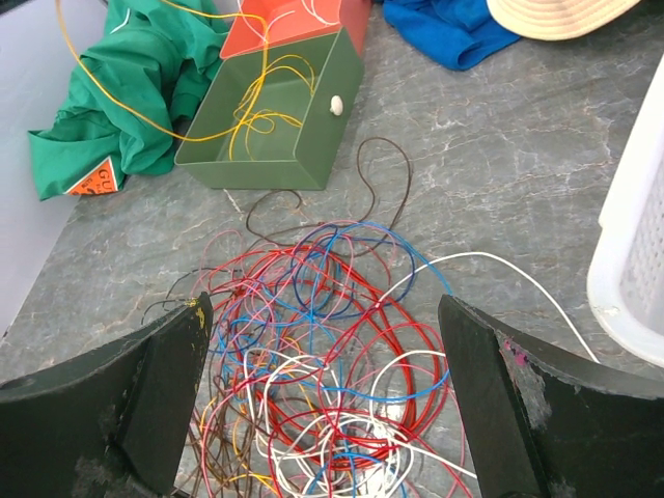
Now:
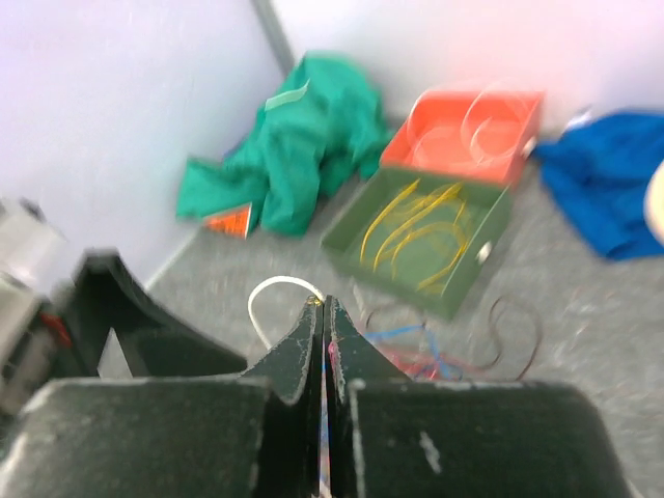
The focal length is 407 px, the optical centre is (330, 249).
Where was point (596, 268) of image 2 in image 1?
[452, 82]
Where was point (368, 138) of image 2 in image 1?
[204, 40]
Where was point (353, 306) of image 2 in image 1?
[232, 212]
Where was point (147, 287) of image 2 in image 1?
[35, 282]
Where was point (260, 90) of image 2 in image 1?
[92, 38]
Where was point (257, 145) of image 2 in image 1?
[81, 84]
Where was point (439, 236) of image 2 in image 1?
[300, 113]
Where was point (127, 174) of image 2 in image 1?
out of view
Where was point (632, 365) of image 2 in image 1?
[499, 158]
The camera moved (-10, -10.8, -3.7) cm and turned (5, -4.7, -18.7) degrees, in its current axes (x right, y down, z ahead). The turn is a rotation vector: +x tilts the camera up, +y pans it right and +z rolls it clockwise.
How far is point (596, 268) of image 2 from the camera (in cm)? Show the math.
Same point in image 1: (452, 82)
Lens distortion: small
Without the rotation = (452, 82) rotated by (-5, 4.7, 18.7) degrees = (527, 170)
Shift in y = 170 - 268 = -98 px
Pixels from centre = 170 - 249 = -79 px
Depth = (focal length * move down - pixels from centre * move ahead) / shift = (407 * (-10.8) - (-79) * (-3.7)) / (-98) = (-4395.6 - 292.3) / (-98) = -4687.9 / (-98) = 47.8 cm
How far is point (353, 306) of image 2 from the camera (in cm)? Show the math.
Same point in image 1: (232, 212)
Lens distortion: small
Without the rotation = (232, 212) rotated by (-5, 4.7, 18.7) degrees = (278, 224)
Shift in y = 224 - 306 = -82 px
Pixels from centre = 224 - 249 = -25 px
Depth = (focal length * move down - pixels from centre * move ahead) / shift = (407 * (-10.8) - (-25) * (-3.7)) / (-82) = (-4395.6 - 92.5) / (-82) = -4488.1 / (-82) = 54.7 cm
